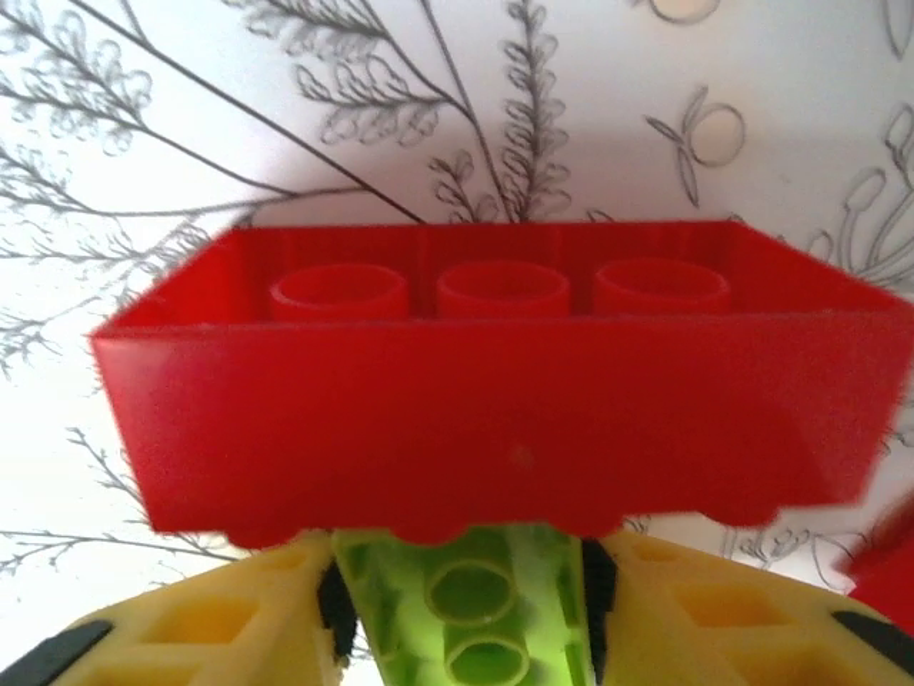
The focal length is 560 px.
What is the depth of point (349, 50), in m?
0.060
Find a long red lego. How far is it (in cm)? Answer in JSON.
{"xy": [721, 382], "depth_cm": 4.4}
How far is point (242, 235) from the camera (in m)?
0.066
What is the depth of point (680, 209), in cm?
6.9
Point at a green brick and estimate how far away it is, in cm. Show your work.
Position in the image: (483, 608)
Endpoints: (359, 613), (583, 603)
Apparent size = sqrt((583 - 359)**2 + (613 - 603)**2) = 224 px
Physical size ~ 3.1 cm
Depth = focal length * physical size / apparent size = 560 * 3.1 / 224 = 7.8 cm
